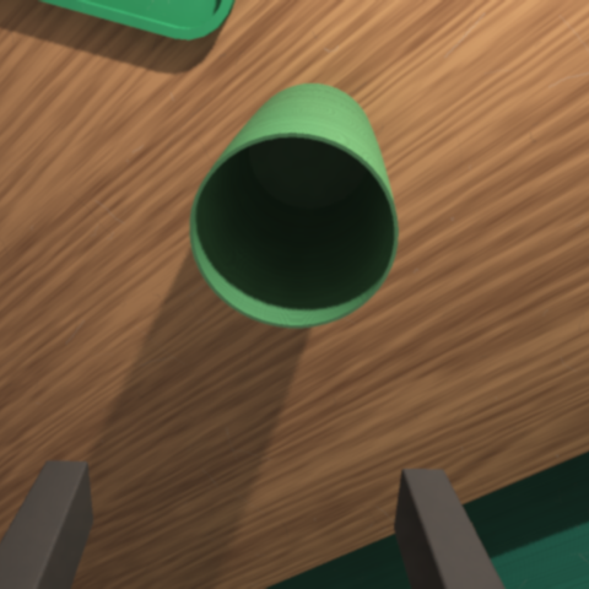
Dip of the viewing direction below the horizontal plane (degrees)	62°
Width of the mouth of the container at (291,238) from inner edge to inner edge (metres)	0.098 meters
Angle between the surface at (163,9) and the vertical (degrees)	90°
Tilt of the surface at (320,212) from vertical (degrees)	4°
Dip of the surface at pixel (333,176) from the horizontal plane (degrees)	0°
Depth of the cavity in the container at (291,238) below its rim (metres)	0.171 meters
